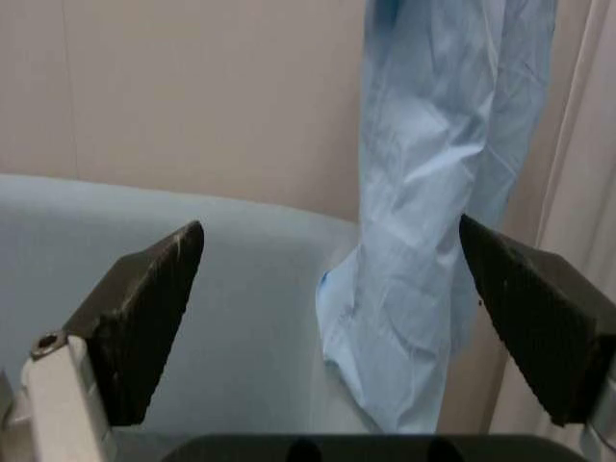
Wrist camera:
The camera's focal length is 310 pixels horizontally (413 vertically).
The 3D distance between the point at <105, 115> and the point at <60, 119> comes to 10.3 centimetres.
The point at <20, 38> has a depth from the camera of 64.0 centimetres.
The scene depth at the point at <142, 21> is 64.0 centimetres.
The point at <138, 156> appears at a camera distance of 69.9 centimetres.
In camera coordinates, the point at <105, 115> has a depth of 68.1 centimetres.
